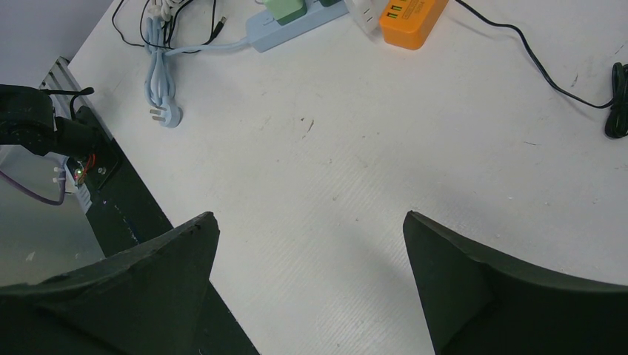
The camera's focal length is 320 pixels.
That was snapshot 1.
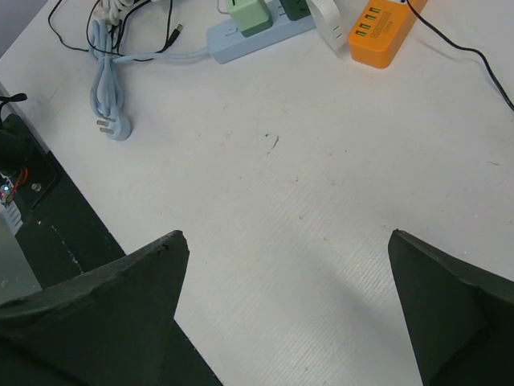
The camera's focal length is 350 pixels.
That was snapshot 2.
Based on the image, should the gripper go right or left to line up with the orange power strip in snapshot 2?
right
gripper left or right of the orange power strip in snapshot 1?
left
